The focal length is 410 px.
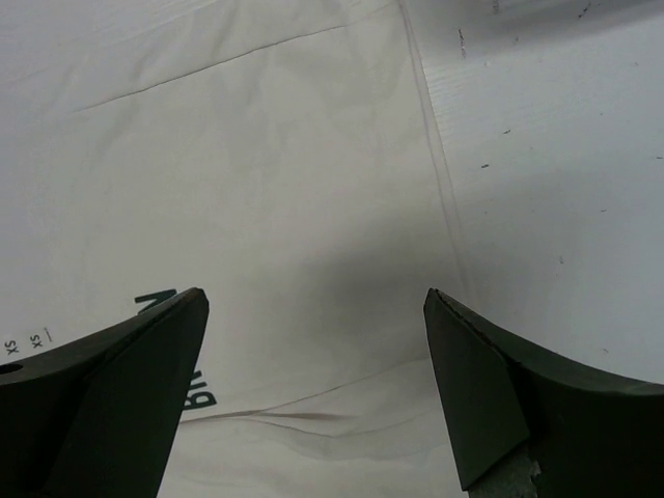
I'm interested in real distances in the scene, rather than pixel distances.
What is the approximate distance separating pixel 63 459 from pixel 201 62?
0.22 m

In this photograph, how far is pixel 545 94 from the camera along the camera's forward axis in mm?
224

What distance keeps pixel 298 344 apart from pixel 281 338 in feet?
0.04

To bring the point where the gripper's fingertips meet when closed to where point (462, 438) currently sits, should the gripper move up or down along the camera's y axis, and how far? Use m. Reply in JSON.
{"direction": "down", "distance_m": 0.033}

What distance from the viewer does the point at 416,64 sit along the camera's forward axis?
0.743ft

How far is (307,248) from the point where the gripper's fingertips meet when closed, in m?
0.11

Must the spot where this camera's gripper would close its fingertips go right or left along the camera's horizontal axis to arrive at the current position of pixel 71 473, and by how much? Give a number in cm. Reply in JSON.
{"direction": "left", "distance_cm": 4.3}

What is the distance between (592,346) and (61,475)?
10.95 inches

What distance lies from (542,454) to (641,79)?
238 mm

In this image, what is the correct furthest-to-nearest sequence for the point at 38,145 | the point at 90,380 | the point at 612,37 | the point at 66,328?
the point at 66,328 > the point at 38,145 > the point at 612,37 > the point at 90,380

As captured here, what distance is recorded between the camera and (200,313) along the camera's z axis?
14.6 cm

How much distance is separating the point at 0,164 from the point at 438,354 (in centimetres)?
29.2

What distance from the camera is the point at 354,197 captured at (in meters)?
0.24

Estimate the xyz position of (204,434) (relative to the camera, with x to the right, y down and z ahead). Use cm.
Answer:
(-9.1, 12.7, 28.7)

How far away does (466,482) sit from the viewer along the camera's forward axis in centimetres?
10.7

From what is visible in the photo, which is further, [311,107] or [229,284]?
[229,284]

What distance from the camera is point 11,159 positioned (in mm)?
256

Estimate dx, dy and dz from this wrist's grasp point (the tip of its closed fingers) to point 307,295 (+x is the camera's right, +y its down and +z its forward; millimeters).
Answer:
(-9, 9, 111)

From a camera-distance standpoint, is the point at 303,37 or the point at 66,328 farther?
the point at 66,328

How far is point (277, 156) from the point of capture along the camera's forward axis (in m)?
0.24

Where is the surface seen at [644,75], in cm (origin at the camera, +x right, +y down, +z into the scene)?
(16.9, -9.8, 21.8)

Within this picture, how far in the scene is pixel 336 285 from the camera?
0.26 metres

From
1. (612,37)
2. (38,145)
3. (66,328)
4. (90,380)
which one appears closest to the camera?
(90,380)

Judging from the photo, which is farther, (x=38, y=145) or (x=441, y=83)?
(x=38, y=145)

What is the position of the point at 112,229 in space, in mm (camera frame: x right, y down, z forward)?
(-142, -16, 261)

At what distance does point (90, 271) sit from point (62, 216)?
39 mm

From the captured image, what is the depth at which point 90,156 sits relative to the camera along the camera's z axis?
9.92 inches
